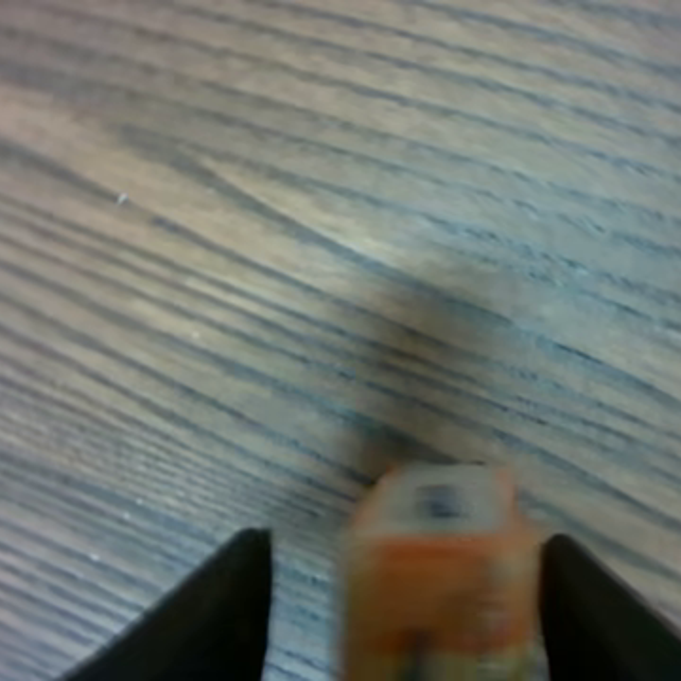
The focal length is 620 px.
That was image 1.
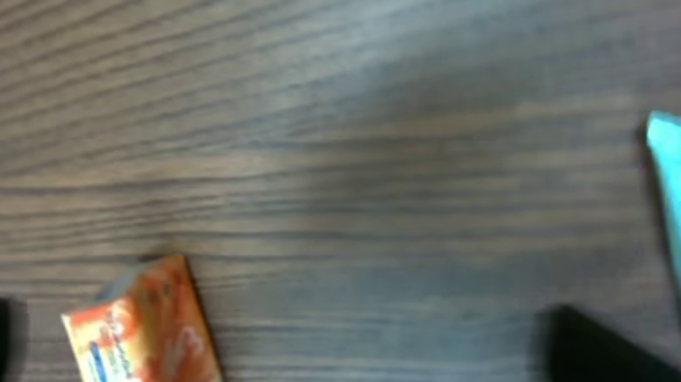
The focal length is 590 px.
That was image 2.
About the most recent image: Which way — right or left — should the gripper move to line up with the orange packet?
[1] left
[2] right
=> [1] left
